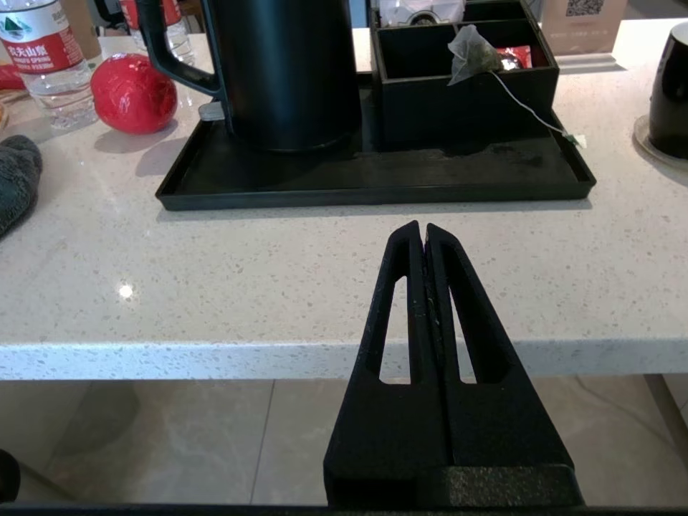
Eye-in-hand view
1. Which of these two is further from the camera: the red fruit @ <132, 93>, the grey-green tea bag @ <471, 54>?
the red fruit
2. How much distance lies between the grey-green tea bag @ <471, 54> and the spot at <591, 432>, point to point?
40 inches
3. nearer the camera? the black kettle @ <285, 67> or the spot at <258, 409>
the black kettle @ <285, 67>
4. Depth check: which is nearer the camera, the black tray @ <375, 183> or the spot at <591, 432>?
the black tray @ <375, 183>
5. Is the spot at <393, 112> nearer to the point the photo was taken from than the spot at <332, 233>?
nope
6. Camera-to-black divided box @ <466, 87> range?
16 inches
